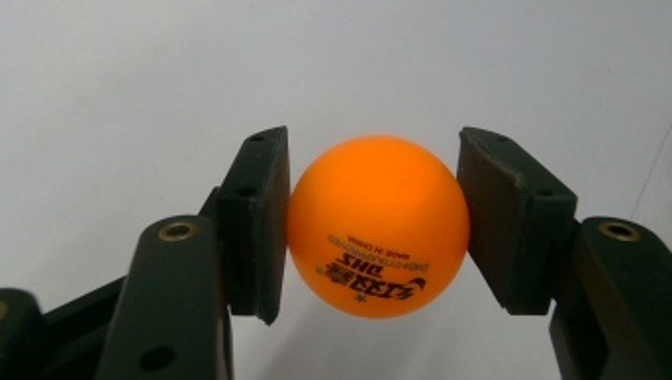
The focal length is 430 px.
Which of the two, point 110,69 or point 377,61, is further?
point 377,61

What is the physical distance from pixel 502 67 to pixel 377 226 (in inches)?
6.87

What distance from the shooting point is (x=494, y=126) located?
207 mm

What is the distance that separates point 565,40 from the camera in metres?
0.24

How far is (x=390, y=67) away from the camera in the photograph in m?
0.21

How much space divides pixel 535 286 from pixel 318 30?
17.4 cm

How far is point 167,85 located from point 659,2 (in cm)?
31.1

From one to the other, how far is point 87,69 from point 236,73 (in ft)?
0.21

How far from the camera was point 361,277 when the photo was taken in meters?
0.09

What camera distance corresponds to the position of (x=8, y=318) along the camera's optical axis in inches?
2.42

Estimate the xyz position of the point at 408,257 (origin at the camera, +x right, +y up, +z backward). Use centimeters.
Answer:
(1.5, -1.4, -9.0)

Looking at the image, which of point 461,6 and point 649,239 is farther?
point 461,6

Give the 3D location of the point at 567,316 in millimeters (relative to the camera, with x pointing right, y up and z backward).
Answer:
(44, -24, -79)

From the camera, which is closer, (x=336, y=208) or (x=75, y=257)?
(x=336, y=208)

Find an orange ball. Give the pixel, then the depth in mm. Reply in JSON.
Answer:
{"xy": [379, 226], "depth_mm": 90}

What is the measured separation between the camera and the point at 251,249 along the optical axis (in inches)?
3.29

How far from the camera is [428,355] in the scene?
0.501 feet

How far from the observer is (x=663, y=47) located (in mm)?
256
